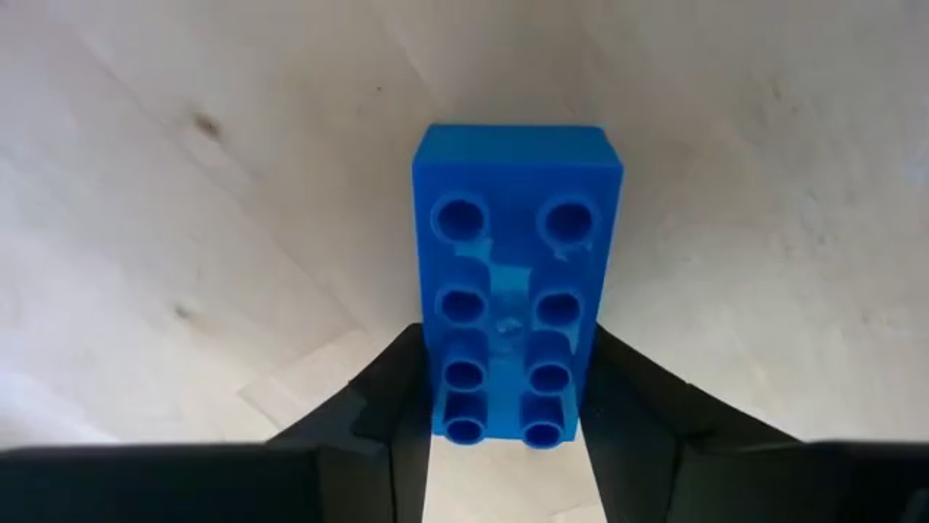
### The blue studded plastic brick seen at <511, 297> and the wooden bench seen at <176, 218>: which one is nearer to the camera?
blue studded plastic brick

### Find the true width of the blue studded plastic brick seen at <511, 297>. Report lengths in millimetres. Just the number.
33

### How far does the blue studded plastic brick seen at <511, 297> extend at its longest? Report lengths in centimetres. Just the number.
6.6

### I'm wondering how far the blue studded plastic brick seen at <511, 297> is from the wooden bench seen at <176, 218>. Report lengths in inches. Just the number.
3.3

